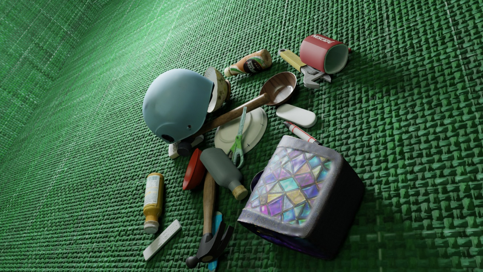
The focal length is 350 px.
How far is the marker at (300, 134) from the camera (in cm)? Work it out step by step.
Edges: (284, 121), (318, 144)
True span parallel to the image plane ≈ 10.2 cm
Span in the image = √((318 − 284)² + (144 − 121)²) = 41 px
Distance = focal length × true span ÷ span in the image = 350 × 10.2 ÷ 41 = 87.1 cm
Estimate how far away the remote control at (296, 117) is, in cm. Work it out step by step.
Edges: (277, 108), (315, 122)
True span parallel to the image plane ≈ 10.7 cm
Span in the image = √((315 − 277)² + (122 − 108)²) = 40 px
Distance = focal length × true span ÷ span in the image = 350 × 10.7 ÷ 40 = 93.6 cm
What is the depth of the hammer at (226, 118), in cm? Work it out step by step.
Edges: (177, 152), (267, 93)
True span parallel to the image plane ≈ 31.0 cm
Span in the image = √((267 − 177)² + (152 − 93)²) = 108 px
Distance = focal length × true span ÷ span in the image = 350 × 31.0 ÷ 108 = 100.5 cm
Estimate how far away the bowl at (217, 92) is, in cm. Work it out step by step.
Edges: (210, 66), (214, 111)
True span parallel to the image plane ≈ 14.6 cm
Span in the image = √((214 − 210)² + (111 − 66)²) = 45 px
Distance = focal length × true span ÷ span in the image = 350 × 14.6 ÷ 45 = 113.6 cm
